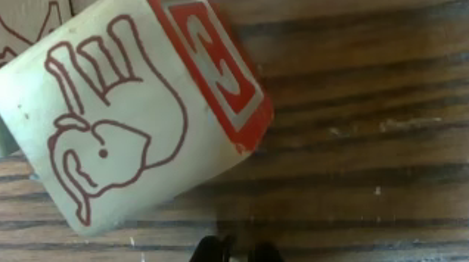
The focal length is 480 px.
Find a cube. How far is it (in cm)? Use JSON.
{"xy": [131, 100], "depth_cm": 6.7}
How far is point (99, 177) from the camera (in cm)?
7.1
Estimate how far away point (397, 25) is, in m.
0.087
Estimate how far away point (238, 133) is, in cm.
6.9
